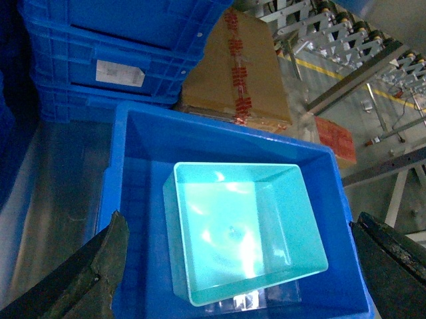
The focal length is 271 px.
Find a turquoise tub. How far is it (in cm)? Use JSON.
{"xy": [243, 229], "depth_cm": 62.8}
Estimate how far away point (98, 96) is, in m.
0.602
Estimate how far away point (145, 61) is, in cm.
52.9
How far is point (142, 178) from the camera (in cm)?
55.7
